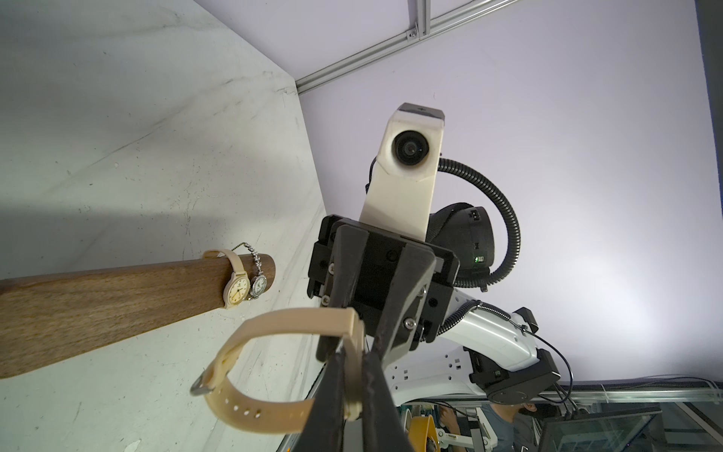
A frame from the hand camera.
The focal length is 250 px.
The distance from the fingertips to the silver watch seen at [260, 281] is 25.3 centimeters.
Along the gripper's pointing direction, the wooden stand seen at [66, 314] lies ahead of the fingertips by 5.3 centimeters.
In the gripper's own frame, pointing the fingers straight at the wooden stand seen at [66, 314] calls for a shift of 17.8 centimeters left and 2.9 centimeters down.
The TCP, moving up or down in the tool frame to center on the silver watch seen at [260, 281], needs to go 11.6 centimeters down.
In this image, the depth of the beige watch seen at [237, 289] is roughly 28.1 centimeters.
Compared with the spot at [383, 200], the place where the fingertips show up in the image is lower.
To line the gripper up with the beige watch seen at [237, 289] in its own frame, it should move 13.1 centimeters left and 10.0 centimeters down.
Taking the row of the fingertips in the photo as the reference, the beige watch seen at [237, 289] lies above it.
